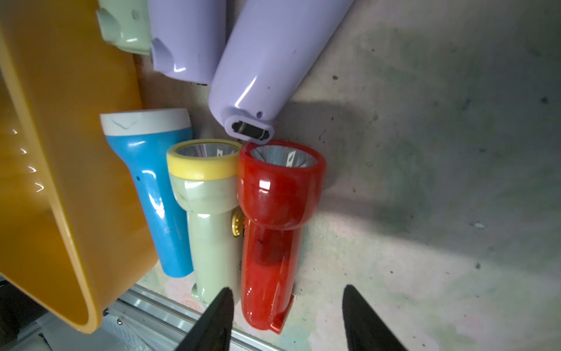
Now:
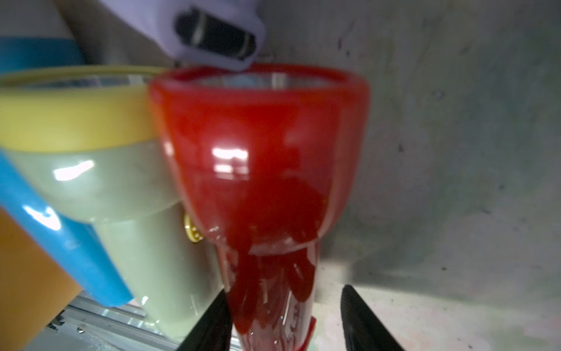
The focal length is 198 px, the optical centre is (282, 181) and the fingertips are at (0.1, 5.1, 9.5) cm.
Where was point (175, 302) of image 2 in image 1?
[218, 270]
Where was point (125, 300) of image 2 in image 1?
[183, 273]
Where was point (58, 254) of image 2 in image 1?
[157, 236]
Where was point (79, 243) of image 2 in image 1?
[171, 230]
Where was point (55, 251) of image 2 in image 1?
[156, 233]
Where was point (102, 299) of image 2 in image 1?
[171, 271]
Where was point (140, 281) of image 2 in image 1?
[203, 253]
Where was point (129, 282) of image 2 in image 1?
[194, 255]
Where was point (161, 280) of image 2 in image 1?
[213, 254]
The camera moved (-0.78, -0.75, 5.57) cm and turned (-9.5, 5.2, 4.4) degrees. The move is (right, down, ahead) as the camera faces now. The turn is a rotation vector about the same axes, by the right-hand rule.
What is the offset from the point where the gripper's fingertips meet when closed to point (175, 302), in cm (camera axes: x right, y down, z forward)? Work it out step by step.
Match in image 1: (218, 270)
Lens distortion: small
Corrected for the turn = (218, 270) rotated by (9.5, -5.2, -4.4) degrees = (208, 240)
Parallax in y = 240 - 302 = -62 px
Pixels from centre = 240 - 181 = 59 px
Depth = (focal length * move down - pixels from centre * move ahead) / parallax = (198 * (-0.75) - 59 * 5.57) / (-62) = (-148.5 - 328.63) / (-62) = -477.13 / (-62) = 7.7 cm
Right of the camera: about -4.2 cm
Down from the camera: about 4.4 cm
From the fingertips = (right, down, depth) - fingertips = (-4.2, 4.4, 7.7) - (0.1, 5.1, 9.5) = (-4.3, -0.7, -1.8) cm
Between the fingers? maybe
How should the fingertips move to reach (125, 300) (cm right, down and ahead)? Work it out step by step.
Match in image 1: (183, 273)
Lens distortion: small
Corrected for the turn = (183, 273) rotated by (9.5, -5.2, -4.4) degrees = (173, 247)
Parallax in y = 247 - 300 = -53 px
Pixels from centre = 247 - 181 = 66 px
Depth = (focal length * move down - pixels from centre * move ahead) / parallax = (198 * (-0.75) - 66 * 5.57) / (-53) = (-148.5 - 367.62) / (-53) = -516.12 / (-53) = 9.7 cm
Right of the camera: about -7.8 cm
Down from the camera: about 5.5 cm
From the fingertips = (right, down, depth) - fingertips = (-7.8, 5.5, 9.7) - (0.1, 5.1, 9.5) = (-7.9, 0.4, 0.2) cm
Between the fingers? no
